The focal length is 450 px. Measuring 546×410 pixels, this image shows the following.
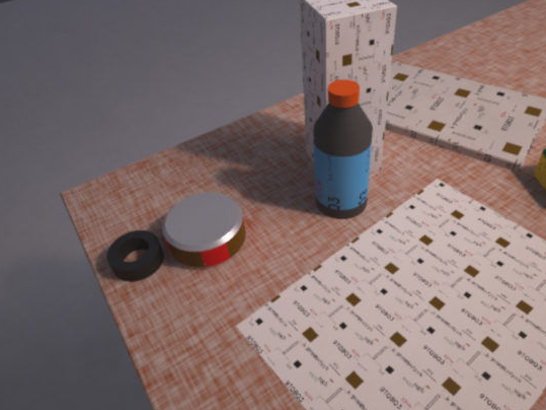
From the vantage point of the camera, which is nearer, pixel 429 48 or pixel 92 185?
pixel 92 185

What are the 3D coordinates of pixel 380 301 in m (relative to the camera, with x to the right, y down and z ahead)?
(0.101, 0.091, 0.422)

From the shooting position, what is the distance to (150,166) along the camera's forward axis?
1.969 ft

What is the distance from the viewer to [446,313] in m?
0.41

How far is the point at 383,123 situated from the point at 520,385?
0.29 meters

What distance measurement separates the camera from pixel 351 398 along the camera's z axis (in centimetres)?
36.3

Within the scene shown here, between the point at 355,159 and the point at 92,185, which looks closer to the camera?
the point at 355,159

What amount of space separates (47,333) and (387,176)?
1387 mm

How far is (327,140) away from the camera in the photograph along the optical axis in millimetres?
434

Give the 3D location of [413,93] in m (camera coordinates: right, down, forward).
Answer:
(0.209, -0.165, 0.653)

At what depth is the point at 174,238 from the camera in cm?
45.5

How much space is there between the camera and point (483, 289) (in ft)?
1.38

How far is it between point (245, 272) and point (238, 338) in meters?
0.07

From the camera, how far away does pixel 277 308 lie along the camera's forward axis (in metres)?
0.43

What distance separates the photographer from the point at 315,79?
477 mm

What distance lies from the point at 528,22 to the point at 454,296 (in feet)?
2.18

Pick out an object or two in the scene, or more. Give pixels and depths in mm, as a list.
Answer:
- book (464, 115): 604 mm
- can (205, 229): 461 mm

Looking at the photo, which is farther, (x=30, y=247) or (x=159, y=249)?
(x=30, y=247)
